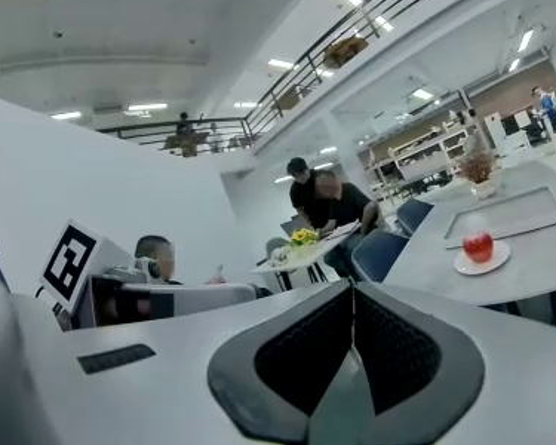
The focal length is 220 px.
**Depth ordering question: the spot at pixel <223, 241> in front of the spot at pixel <497, 220> relative to the camera? (yes/no)**
No.

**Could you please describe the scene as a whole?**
The scene is a bright, spacious indoor area with white walls, ceiling lights and an upper level bordered by a railing. Two people in dark clothing lean over a table with yellow flowers, while another person is partly visible to the left, near a box bearing a black-and-white marker. To the right, a table holds a plate of fruit and a potted plant, and a gripper occupies the foreground.

**I need to know which is nearer the camera, the spot at pixel <258, 46> or the spot at pixel <352, 48>.**
The spot at pixel <352, 48>.

**How far into the scene is the apple located at <476, 246>, counting from the camera?**
Approximately 0.41 m.

**the depth at the spot at pixel <525, 174>?**
Approximately 0.66 m.

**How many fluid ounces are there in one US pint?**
16 US fluid ounces

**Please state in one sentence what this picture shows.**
The picture shows a wide-angle view from a gripper in a large indoor workspace, with several people and tables in the background.

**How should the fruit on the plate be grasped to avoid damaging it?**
It should be held gently around its sides with light, even pressure.

